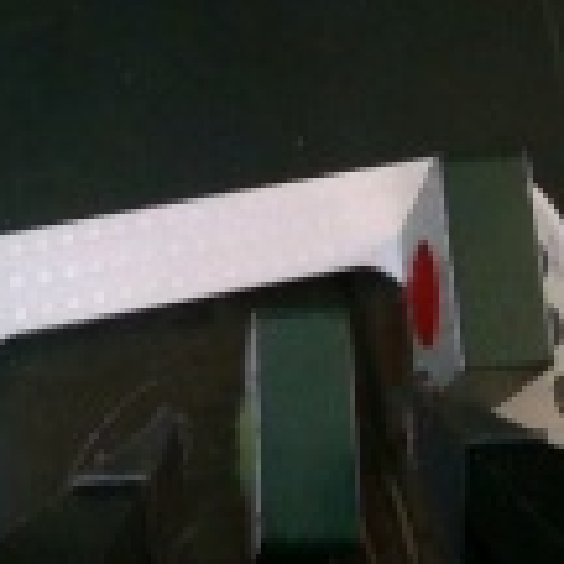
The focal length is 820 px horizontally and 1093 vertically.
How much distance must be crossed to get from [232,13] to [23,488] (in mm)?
120

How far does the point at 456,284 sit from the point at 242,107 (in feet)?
0.31

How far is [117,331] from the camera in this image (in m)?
0.21

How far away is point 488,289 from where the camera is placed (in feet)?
0.55

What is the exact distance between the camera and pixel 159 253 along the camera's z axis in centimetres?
20.7

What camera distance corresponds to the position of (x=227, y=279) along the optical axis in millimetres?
207

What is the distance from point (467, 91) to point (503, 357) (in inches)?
3.96

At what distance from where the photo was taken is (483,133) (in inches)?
9.67

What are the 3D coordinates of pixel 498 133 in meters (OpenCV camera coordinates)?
(0.065, -0.033, 0.246)

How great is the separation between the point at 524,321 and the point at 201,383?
0.08m

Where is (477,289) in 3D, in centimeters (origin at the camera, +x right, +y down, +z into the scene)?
(4.0, 0.1, 16.7)

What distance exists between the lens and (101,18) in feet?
0.80

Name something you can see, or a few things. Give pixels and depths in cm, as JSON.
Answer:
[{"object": "stove", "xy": [65, 321], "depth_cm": 20.1}]

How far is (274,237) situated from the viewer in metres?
0.21

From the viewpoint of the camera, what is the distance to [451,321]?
0.17 meters
